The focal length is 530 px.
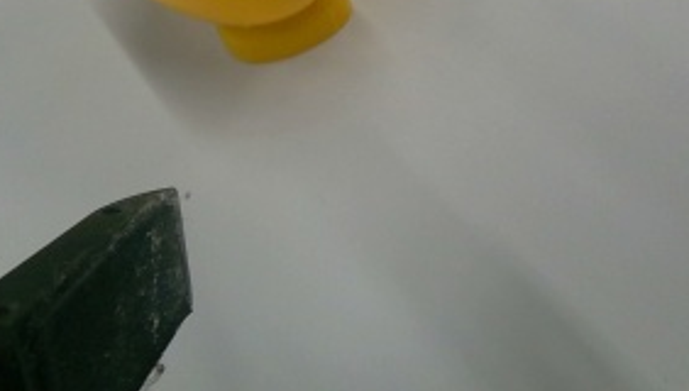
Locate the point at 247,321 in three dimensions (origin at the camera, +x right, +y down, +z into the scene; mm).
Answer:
(-28, 37, 162)

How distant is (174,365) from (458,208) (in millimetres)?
95

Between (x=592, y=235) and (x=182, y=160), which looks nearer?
(x=592, y=235)

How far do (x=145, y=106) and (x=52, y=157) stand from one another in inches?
1.49

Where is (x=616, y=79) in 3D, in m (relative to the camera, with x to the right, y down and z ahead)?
(0.090, -0.038, 0.165)

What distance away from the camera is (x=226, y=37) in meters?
0.201

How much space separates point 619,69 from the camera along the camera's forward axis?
0.544 feet

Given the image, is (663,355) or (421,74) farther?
(421,74)

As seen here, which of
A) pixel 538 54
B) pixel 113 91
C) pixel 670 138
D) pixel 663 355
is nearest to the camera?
pixel 663 355

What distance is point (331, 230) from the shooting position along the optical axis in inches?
6.58

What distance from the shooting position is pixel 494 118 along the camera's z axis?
6.67 inches

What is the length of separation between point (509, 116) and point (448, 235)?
46mm

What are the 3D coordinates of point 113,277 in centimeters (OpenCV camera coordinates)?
(-3.1, 1.1, 7.6)

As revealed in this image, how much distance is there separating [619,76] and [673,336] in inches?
3.28

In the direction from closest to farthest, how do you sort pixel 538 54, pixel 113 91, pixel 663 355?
pixel 663 355 < pixel 538 54 < pixel 113 91

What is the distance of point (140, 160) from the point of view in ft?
0.646

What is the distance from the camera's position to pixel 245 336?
16.0 cm

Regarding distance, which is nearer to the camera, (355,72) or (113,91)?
(355,72)

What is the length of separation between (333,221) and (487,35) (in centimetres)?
8.6

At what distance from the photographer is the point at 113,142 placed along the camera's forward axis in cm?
20.3

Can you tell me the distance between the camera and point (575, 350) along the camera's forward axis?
0.444 ft

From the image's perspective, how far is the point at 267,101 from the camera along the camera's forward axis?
195 mm

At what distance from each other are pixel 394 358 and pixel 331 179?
6.0 cm
